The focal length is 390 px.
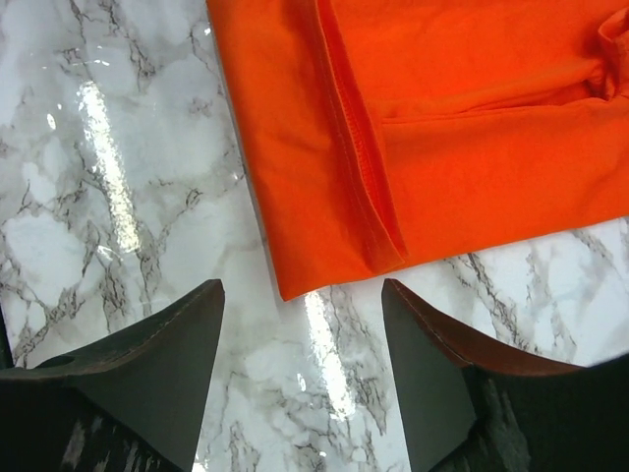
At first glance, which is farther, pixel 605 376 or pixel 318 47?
pixel 318 47

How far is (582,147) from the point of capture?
0.298m

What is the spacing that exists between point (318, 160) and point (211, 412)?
0.173 m

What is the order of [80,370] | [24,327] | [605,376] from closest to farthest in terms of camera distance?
[605,376], [80,370], [24,327]

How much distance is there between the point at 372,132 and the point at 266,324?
13.9cm

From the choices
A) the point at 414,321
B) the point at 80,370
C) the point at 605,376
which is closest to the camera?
the point at 605,376

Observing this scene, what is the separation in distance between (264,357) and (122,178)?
0.147 meters

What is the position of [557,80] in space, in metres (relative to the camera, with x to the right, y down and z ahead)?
(0.184, -0.121, 0.292)

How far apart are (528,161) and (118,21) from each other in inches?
12.05

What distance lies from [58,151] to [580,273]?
38.3cm

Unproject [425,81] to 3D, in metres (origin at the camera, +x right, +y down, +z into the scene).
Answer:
(0.079, -0.114, 0.280)

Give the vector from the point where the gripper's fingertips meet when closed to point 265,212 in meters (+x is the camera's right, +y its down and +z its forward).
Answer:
(-0.026, -0.035, 0.092)

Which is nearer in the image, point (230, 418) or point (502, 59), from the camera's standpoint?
point (230, 418)

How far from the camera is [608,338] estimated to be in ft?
0.984

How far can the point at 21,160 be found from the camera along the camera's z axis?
236 millimetres

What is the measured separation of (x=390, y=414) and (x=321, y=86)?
0.221 meters

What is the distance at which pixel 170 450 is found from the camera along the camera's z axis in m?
0.096

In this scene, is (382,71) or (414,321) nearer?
(414,321)

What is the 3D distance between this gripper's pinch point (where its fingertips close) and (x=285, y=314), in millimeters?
113

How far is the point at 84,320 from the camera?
0.235 metres

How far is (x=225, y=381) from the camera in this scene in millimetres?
246

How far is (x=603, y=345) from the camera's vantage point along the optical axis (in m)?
0.298

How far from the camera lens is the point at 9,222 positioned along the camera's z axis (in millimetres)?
232

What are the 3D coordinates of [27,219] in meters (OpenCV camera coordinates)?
(-0.178, -0.011, 0.234)

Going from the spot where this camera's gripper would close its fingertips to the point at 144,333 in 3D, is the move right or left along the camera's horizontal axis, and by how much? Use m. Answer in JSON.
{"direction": "left", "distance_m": 0.036}

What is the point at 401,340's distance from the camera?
0.118 meters

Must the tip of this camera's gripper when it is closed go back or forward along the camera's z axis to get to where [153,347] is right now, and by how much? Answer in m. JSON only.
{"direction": "back", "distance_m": 0.062}
